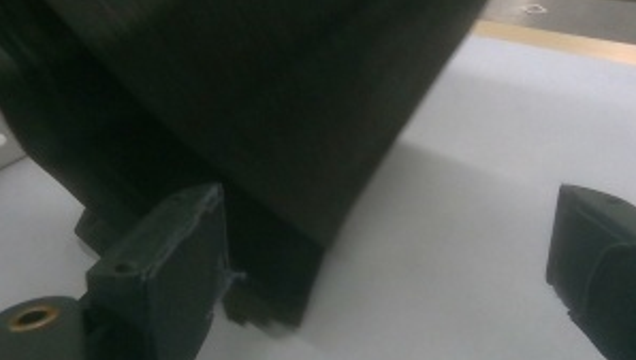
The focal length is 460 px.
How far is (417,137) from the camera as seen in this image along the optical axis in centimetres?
34.4

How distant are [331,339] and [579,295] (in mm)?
155

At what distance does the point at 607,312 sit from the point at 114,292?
0.08 m

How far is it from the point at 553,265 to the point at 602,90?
34.7 cm

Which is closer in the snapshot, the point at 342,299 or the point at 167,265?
the point at 167,265

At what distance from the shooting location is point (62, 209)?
0.32 meters

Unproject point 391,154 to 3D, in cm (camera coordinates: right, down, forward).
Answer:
(5.3, -1.8, 33.0)

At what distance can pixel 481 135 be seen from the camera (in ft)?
1.11

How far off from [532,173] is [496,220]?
5.4 centimetres

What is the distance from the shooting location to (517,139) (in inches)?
13.04

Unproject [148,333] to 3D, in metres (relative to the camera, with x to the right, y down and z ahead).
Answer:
(-0.024, 0.022, 0.068)

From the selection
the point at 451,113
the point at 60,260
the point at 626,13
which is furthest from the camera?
the point at 626,13

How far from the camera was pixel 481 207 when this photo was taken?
0.28 meters

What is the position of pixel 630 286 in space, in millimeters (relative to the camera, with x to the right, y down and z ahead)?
(51, 17, 72)

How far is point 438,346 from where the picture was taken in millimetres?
215

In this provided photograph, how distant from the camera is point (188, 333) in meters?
0.08

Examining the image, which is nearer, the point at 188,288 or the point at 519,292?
the point at 188,288

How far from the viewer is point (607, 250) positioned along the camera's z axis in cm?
7.8

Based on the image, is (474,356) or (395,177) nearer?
(474,356)

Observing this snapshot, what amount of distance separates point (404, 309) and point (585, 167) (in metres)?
0.17

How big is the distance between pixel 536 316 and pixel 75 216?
0.28m

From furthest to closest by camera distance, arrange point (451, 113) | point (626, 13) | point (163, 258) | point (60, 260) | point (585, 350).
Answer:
point (626, 13)
point (451, 113)
point (60, 260)
point (585, 350)
point (163, 258)

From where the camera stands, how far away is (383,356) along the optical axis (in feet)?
0.70
